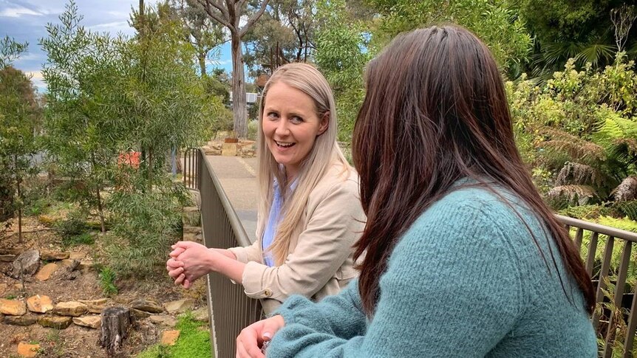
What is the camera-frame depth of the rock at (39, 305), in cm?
620.7
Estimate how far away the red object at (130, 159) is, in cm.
649.2
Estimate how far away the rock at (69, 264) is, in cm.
736.1
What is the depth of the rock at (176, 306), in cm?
600.4
